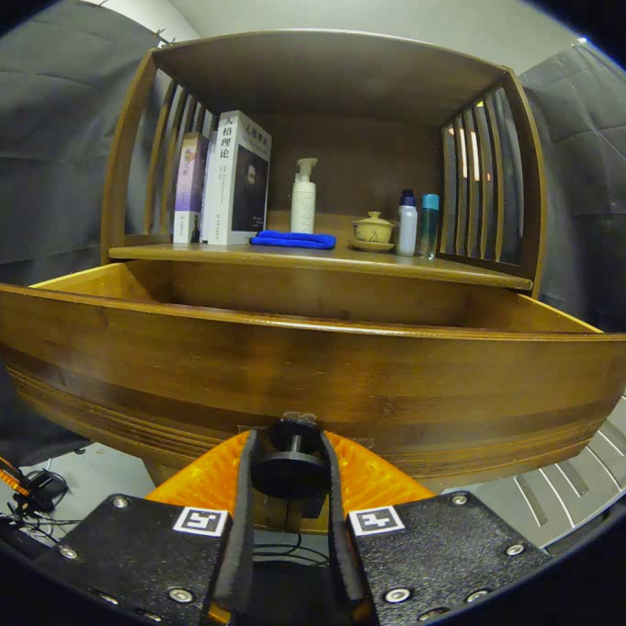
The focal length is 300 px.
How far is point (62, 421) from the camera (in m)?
0.17
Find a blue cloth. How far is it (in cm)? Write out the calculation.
Pixel: (272, 238)
Endpoints: (255, 236), (334, 242)
Span in the image = sqrt((334 - 255)^2 + (242 - 236)^2) = 79 px
True span: about 13.8 cm
Distance = focal length * true span / span in the image = 300 * 13.8 / 79 = 52.4 cm
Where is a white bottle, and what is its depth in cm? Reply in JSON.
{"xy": [304, 187], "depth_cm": 51.5}
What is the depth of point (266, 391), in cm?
14.5
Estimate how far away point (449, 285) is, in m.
0.39
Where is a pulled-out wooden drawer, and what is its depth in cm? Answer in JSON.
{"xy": [165, 353], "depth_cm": 14.7}
